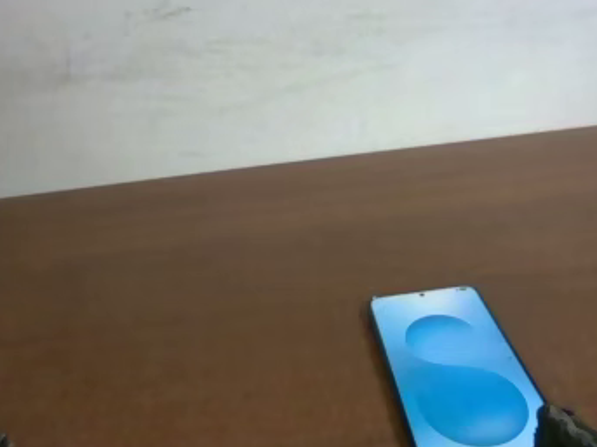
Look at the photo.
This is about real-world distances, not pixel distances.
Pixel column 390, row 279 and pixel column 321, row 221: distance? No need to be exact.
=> About 11 centimeters
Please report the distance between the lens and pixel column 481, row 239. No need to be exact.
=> About 46 centimeters
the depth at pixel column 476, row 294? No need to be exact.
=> About 38 centimeters
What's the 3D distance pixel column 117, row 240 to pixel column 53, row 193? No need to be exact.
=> About 15 centimeters
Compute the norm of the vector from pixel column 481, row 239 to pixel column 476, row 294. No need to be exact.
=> About 9 centimeters
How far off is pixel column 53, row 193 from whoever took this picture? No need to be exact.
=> About 61 centimeters
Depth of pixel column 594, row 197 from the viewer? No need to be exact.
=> About 51 centimeters
